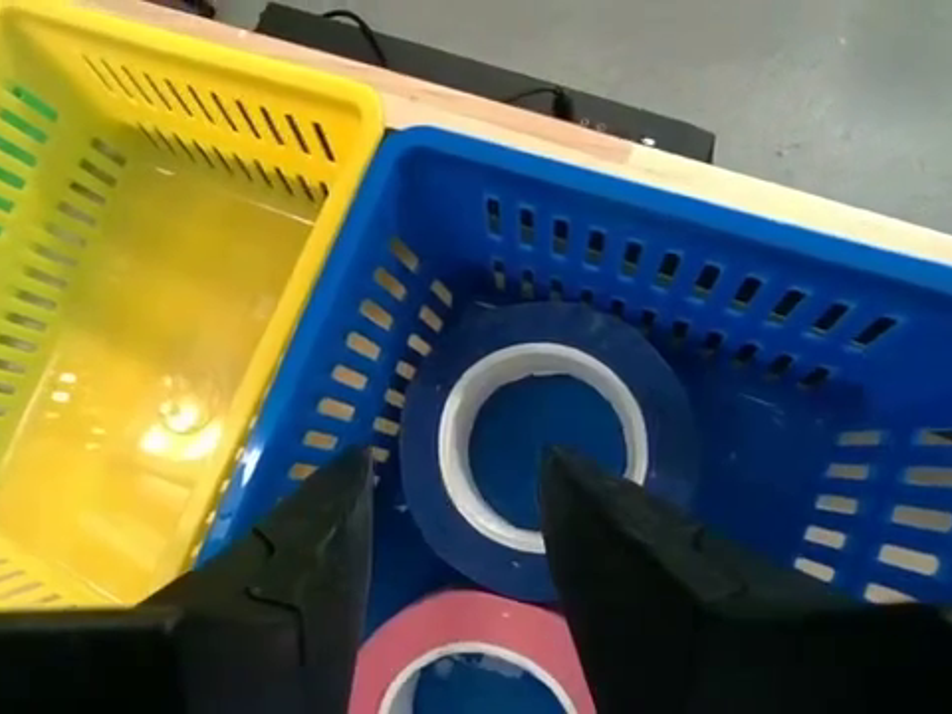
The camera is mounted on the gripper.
Input: If the robot must leave behind whichever item appears nearer the top of the photo, which of the blue tape roll at [473, 397] or the pink roll at [463, 623] does it take?
Output: The pink roll
Input: Suppose the image is rotated 180 degrees. Which of the pink roll at [463, 623] or the blue tape roll at [473, 397] would end up nearer the bottom edge?
Output: The blue tape roll
